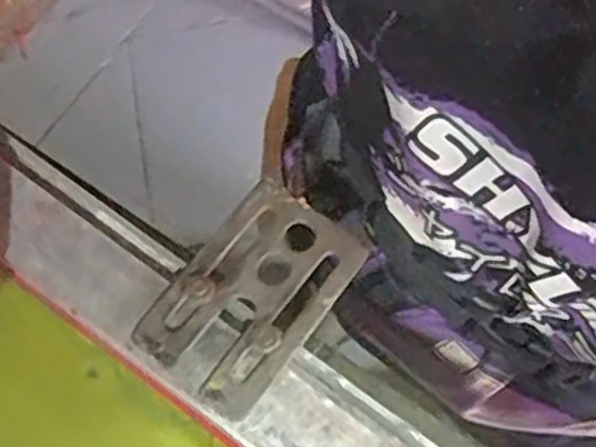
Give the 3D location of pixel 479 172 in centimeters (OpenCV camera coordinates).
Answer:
(5.8, -1.6, 25.9)

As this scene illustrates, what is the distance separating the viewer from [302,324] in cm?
29.4

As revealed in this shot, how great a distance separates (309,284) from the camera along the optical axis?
30.0 cm

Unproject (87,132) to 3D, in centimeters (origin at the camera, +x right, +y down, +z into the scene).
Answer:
(-35.5, -15.4, 138.8)

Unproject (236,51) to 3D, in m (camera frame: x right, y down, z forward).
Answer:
(-0.109, -0.306, 1.448)

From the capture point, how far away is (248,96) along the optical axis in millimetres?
1422

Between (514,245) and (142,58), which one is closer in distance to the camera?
(514,245)

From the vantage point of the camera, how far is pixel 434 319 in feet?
1.143

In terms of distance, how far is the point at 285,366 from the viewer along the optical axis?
291mm

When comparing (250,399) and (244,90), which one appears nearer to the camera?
(250,399)

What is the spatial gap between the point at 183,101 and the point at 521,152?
122.6 centimetres

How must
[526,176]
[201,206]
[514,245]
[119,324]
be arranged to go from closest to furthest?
[526,176] < [514,245] < [119,324] < [201,206]

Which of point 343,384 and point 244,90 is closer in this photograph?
point 343,384

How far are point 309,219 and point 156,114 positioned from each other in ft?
3.753

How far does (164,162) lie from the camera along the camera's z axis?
4.528 feet

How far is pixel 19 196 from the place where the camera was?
314 mm

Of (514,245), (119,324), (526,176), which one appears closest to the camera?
(526,176)

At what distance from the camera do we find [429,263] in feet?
1.006

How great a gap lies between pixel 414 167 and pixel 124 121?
1190 millimetres

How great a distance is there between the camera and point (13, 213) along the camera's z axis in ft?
1.023

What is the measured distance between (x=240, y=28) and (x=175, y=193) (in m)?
0.330

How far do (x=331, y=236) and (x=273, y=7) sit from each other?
4.004 ft

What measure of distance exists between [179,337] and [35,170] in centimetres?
9.1
